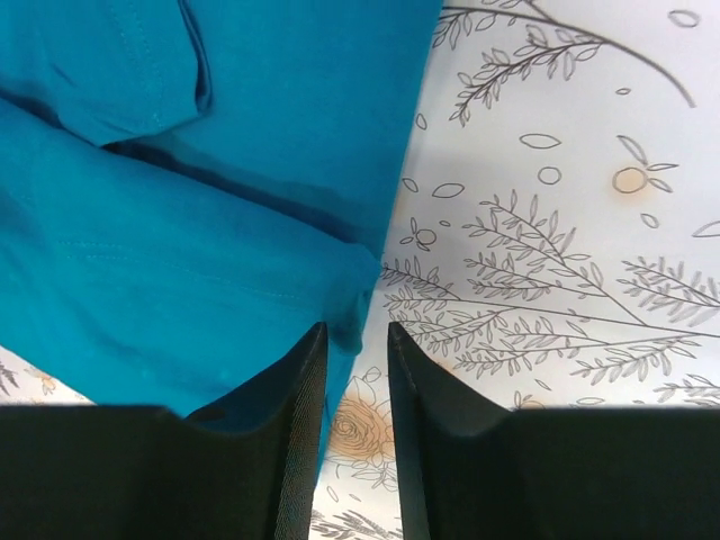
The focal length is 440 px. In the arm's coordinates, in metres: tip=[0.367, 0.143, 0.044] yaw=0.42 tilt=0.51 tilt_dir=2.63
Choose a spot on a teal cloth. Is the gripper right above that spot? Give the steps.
Teal cloth: at (161, 281)
Where the gripper would land: (372, 305)
Offset right in the image ≈ -0.080 m
Offset up in the image ≈ 0.005 m
Image right, in the arm's axes = (cos(yaw), sin(yaw)) = (cos(0.42), sin(0.42)) = (0.913, 0.408)
Image up, in the arm's axes = (-sin(yaw), cos(yaw)) = (-0.408, 0.913)
Move = offset right × image right + offset up × image up = -0.080 × (0.913, 0.408) + 0.005 × (-0.408, 0.913) = (-0.075, -0.028) m
Goal = tip + move = (0.367, 0.143) + (-0.075, -0.028) = (0.292, 0.115) m
Distance to move = √((-0.075)² + (-0.028)²) = 0.080 m
Lined up (within 0.02 m)? 0.080 ≥ 0.02, so no
